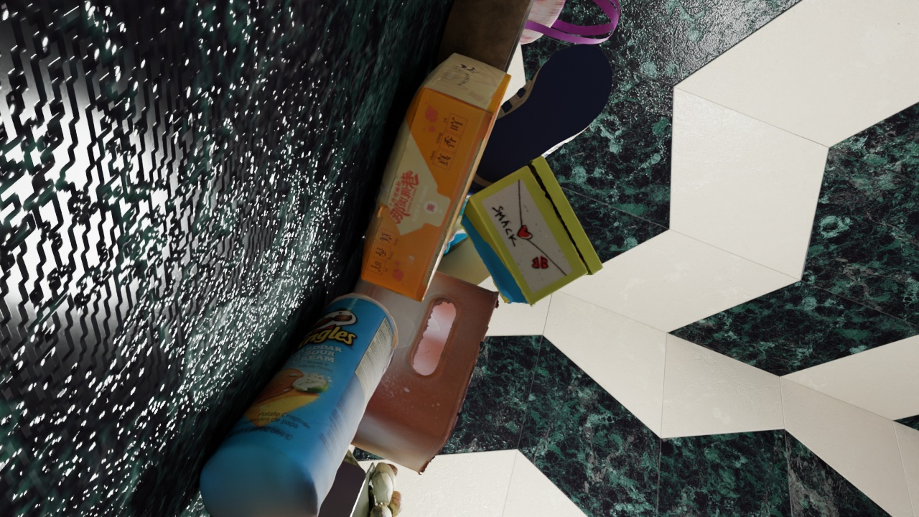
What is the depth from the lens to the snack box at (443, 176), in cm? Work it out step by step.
Edge pixels: (473, 58), (387, 289)
Real span across the view ≈ 23.3 cm
Span in the image = √((473 - 387)² + (289 - 58)²) = 246 px
Focal length ≈ 660 px
Depth = focal length · real span / span in the image = 660 · 23.3 / 246 = 62.5 cm
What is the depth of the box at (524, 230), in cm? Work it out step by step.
Edge pixels: (496, 181), (555, 291)
Real span across the view ≈ 13.1 cm
Span in the image = √((555 - 496)² + (291 - 181)²) = 125 px
Depth = focal length · real span / span in the image = 660 · 13.1 / 125 = 69.2 cm
